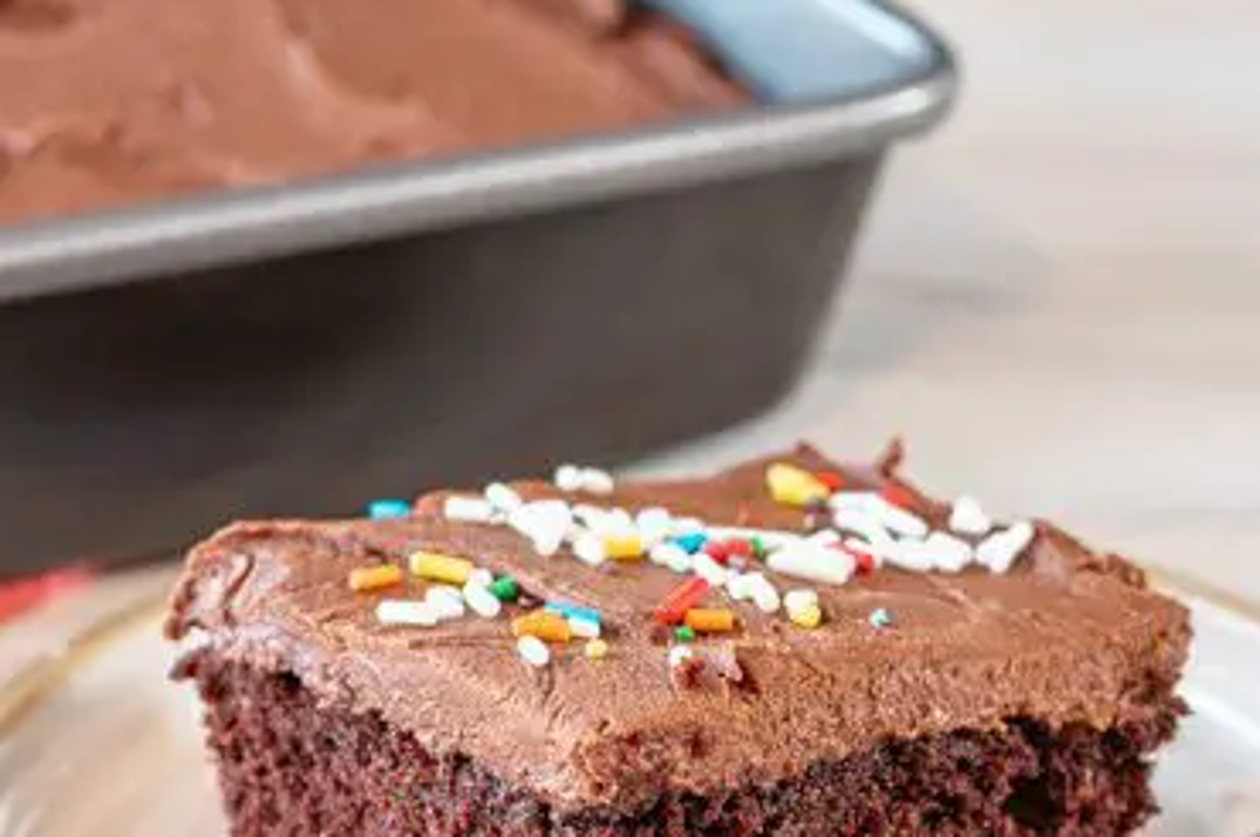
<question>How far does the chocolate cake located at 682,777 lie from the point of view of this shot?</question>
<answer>467 millimetres</answer>
